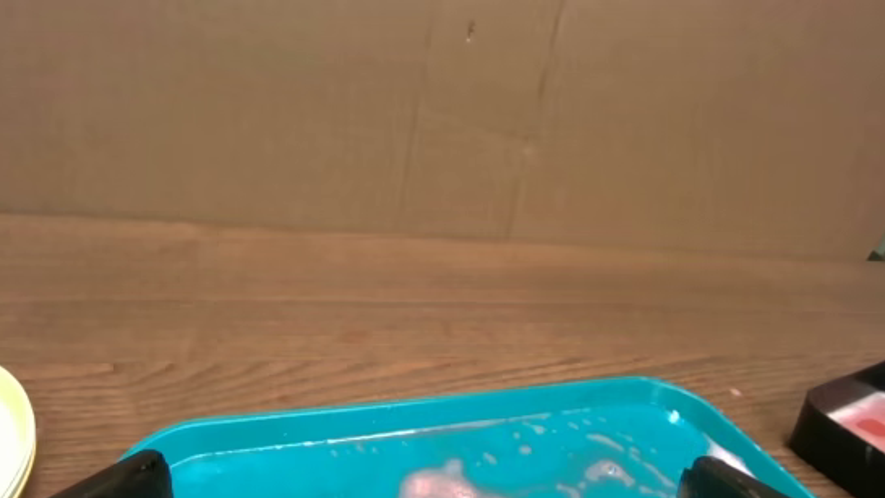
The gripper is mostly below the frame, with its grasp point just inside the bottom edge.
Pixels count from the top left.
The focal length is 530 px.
To center on the turquoise tray near (x=560, y=456), the arm must translate right.
Counting only the direction the gripper points, the turquoise tray near (x=560, y=456) is ahead of the jaw tips by 19.7 centimetres.
